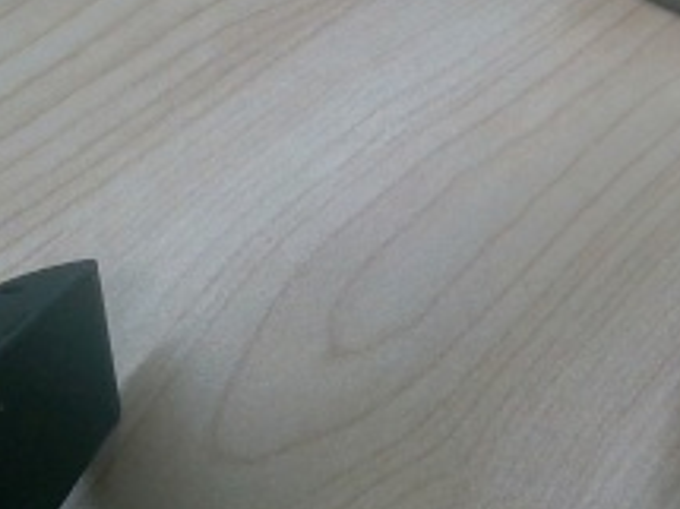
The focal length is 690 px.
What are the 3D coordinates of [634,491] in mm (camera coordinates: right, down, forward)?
(48, 39, 108)

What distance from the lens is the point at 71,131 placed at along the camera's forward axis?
0.483ft

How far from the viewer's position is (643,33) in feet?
0.487

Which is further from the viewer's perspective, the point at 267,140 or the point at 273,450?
the point at 267,140

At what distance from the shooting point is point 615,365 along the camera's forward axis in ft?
0.384

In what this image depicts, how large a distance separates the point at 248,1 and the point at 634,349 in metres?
0.112

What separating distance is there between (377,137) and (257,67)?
0.032 metres

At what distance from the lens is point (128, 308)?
0.423ft

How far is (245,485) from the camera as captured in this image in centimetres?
11.3

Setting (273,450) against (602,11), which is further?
(602,11)

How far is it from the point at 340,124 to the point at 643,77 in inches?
2.57

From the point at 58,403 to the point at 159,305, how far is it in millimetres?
50

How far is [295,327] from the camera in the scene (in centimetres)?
12.5

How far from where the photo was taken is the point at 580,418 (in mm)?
114

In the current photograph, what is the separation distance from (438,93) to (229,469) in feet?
0.279

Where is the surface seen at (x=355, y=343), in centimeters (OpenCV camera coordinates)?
(0.3, 1.6, 12.3)

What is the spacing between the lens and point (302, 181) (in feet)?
0.451

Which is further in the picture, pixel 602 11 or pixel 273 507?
pixel 602 11

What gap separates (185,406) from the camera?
0.393ft

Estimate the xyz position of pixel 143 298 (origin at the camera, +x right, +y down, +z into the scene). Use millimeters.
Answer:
(-36, 8, 129)

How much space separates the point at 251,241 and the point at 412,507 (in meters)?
0.057
